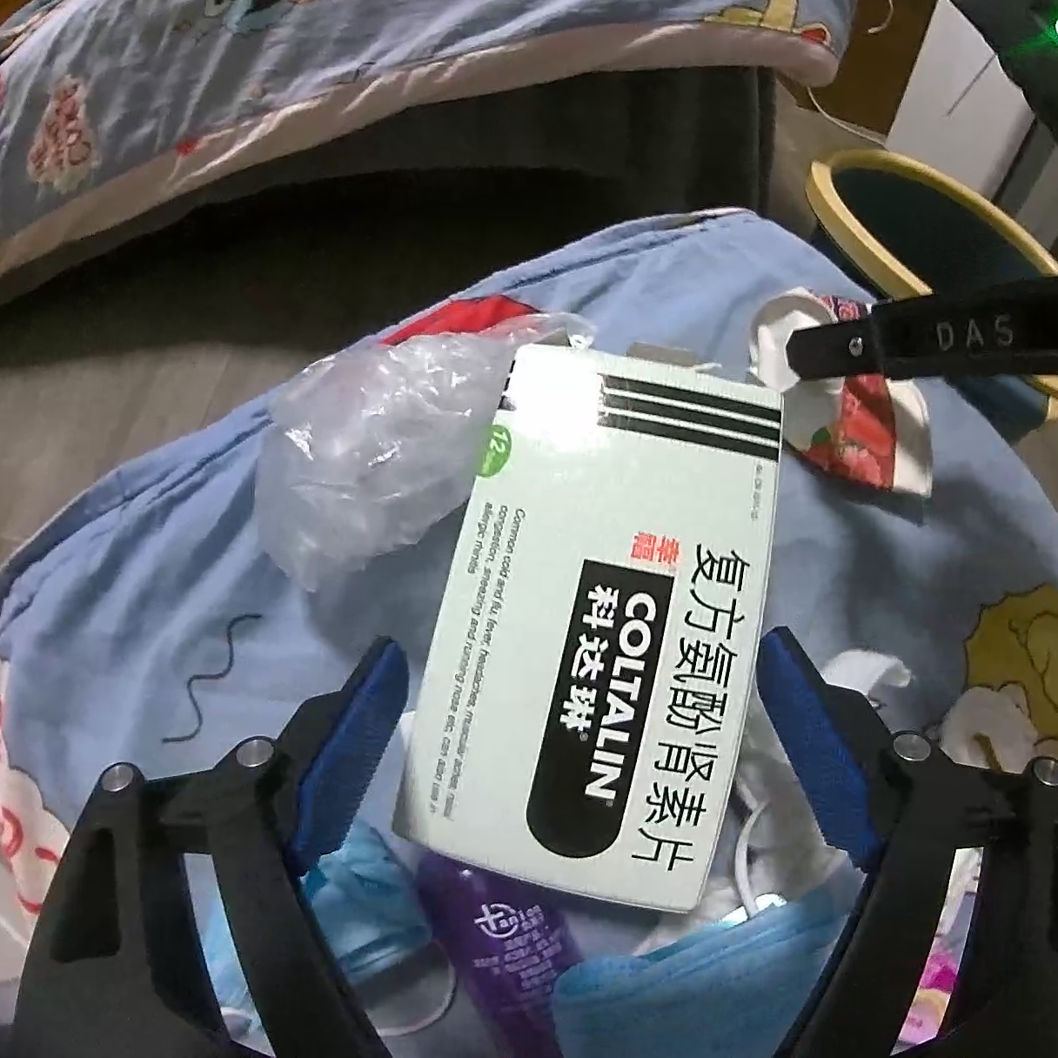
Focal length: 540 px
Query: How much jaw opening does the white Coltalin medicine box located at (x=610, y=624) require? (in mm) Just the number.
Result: 68
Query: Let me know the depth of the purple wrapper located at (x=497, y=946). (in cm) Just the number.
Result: 9.5
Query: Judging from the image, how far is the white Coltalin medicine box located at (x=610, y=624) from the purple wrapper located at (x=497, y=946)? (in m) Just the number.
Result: 0.088
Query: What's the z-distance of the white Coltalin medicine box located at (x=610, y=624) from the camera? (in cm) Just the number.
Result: 10.9
